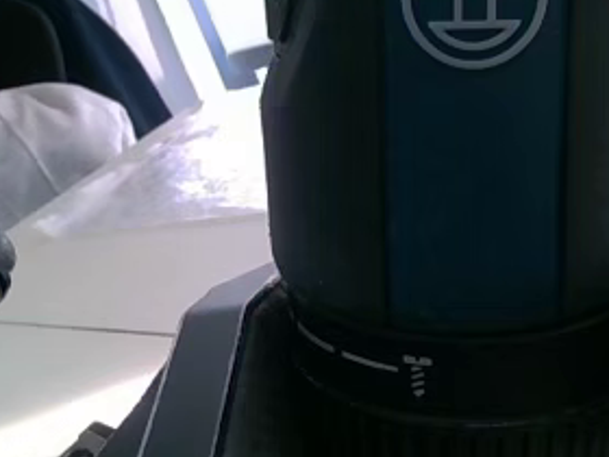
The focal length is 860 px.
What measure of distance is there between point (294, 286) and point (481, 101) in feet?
0.082

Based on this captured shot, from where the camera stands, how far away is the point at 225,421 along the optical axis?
0.066m

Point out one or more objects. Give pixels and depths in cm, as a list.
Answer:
- electric screwdriver [455,33]: 6.4 cm

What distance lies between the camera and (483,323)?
0.232ft

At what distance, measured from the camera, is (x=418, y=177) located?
0.223 ft

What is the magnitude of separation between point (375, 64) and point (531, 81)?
1.2 centimetres

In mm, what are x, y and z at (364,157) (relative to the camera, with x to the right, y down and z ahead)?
(5, -6, 69)

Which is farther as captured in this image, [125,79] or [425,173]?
[125,79]

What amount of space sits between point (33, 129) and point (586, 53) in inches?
36.31

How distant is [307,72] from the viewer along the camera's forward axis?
0.070 metres

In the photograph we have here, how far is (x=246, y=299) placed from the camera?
0.081m

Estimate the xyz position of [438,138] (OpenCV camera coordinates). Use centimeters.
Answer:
(1.1, -0.7, 6.7)

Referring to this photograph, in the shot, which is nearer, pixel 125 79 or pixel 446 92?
pixel 446 92

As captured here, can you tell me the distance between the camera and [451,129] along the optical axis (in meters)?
0.066

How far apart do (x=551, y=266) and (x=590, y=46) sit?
0.71 inches

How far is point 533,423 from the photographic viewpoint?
7.4 centimetres

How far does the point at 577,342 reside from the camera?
73 millimetres
